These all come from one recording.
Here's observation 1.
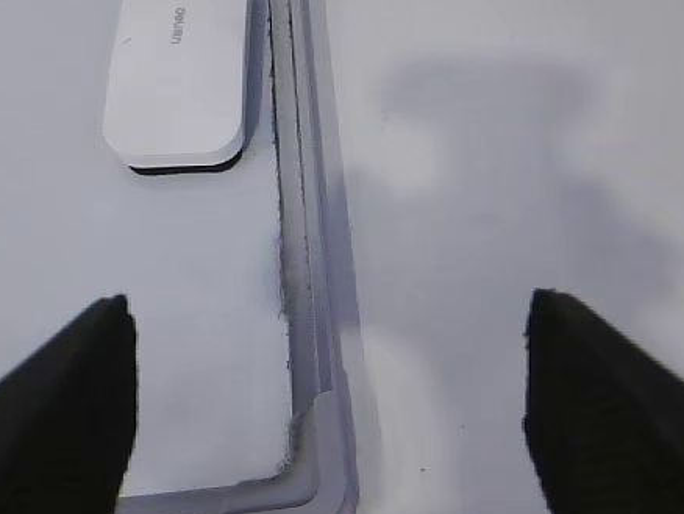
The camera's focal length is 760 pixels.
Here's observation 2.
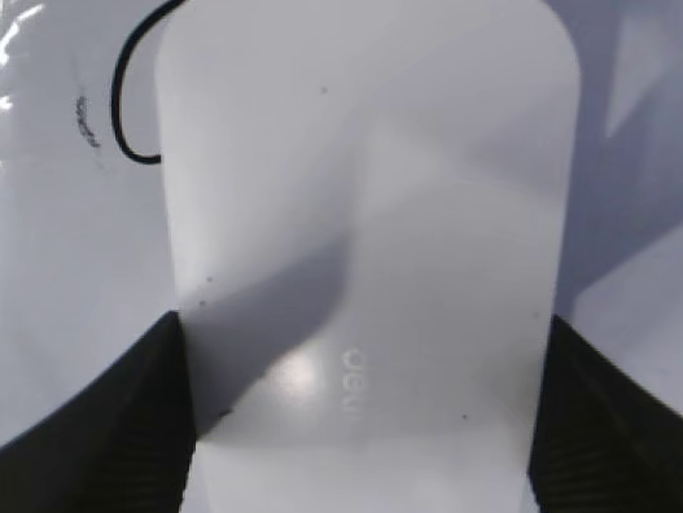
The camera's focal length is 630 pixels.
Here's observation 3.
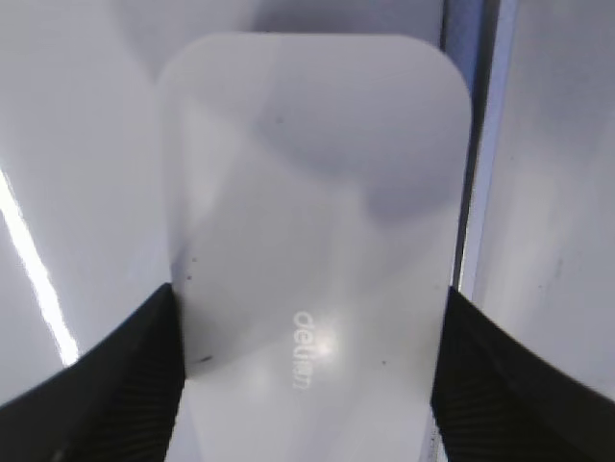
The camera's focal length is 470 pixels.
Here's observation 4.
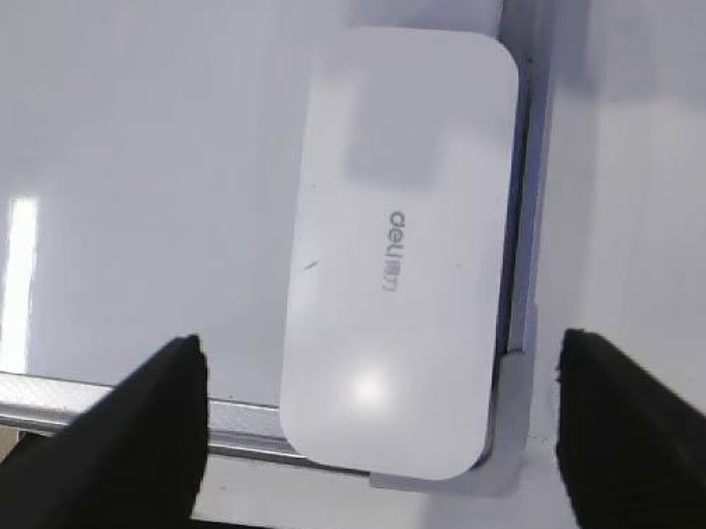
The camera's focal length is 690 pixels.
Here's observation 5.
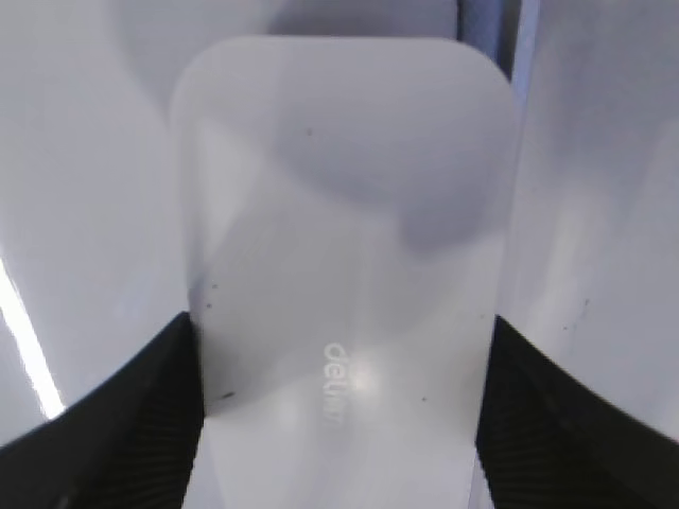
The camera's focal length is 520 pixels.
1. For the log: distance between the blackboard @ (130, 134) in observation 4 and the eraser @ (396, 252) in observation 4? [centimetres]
10.8
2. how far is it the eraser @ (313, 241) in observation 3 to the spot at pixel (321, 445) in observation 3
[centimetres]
5.8
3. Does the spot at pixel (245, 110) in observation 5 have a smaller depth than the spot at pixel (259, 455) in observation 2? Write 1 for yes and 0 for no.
1
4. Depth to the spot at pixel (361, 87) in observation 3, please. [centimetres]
8.8
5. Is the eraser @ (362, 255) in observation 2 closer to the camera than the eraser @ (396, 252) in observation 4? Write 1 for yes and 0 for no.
1
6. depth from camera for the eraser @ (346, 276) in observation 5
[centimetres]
9.9
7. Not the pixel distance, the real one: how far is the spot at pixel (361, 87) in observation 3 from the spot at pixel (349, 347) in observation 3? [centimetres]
5.8
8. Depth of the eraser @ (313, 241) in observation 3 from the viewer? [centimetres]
9.9
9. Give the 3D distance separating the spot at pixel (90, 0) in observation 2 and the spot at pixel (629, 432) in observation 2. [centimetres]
11.4
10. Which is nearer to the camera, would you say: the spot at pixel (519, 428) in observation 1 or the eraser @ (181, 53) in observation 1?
spot at pixel (519, 428) in observation 1
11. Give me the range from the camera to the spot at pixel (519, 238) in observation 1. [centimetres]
33.9
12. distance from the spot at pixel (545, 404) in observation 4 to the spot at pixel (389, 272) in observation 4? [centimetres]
7.6
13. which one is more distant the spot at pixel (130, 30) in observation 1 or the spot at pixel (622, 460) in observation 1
spot at pixel (130, 30) in observation 1
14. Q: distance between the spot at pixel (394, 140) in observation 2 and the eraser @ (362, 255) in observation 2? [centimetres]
1.9
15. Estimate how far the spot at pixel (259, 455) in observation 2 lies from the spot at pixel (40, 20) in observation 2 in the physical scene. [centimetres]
9.1
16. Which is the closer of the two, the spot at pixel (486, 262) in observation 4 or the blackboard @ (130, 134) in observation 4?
spot at pixel (486, 262) in observation 4
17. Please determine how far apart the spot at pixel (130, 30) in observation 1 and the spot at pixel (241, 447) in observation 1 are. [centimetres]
20.0
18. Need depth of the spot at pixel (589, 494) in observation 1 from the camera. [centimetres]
9.9
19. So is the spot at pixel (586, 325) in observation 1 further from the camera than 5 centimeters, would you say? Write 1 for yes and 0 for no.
1
